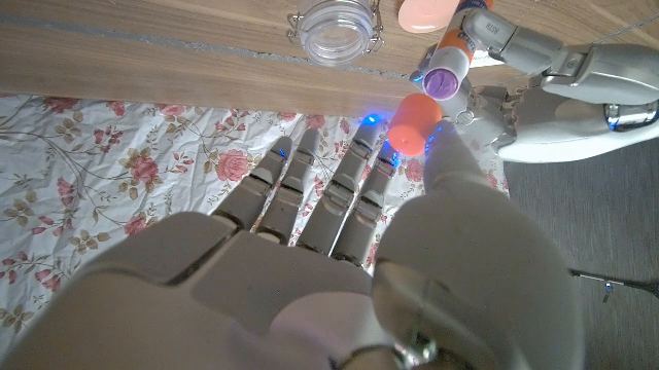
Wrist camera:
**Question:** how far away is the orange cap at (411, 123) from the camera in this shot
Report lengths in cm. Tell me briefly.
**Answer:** The orange cap at (411, 123) sits about 12 cm away.

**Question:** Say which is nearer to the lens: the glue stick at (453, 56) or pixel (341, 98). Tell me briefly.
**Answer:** Closer: the glue stick at (453, 56)

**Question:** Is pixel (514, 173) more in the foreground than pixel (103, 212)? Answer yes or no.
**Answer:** No

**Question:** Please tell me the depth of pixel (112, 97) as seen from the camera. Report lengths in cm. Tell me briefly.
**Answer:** 50 cm, roughly.

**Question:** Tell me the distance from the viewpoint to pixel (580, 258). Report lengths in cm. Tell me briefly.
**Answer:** The depth is 147 cm.

